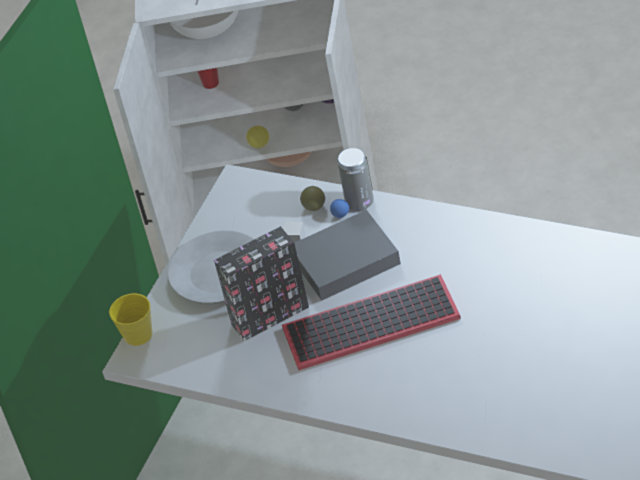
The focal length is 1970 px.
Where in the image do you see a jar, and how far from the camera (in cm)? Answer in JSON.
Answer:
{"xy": [355, 179], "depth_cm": 431.3}

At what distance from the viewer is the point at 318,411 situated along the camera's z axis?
13.124ft

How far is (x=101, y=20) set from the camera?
6.465 metres

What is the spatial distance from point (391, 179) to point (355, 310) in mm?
1614

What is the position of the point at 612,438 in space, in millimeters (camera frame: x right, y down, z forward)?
(571, 388, 3841)

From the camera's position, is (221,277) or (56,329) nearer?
(221,277)

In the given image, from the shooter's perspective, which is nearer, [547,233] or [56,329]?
[547,233]

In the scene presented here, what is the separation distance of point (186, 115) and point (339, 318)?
4.163ft

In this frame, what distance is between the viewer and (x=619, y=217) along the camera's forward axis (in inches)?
216.04

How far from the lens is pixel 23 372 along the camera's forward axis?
14.593 feet

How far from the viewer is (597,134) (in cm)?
573.4

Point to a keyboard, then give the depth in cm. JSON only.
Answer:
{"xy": [370, 322], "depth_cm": 412.6}

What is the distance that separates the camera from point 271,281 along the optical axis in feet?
13.444

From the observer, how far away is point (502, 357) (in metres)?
4.027

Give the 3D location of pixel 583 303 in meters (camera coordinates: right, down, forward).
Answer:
(0.549, 0.132, 4.097)

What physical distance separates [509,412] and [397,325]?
1.079 ft

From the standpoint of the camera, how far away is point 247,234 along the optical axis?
4390 millimetres

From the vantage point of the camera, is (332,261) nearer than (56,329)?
Yes

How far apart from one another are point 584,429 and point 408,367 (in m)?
0.398
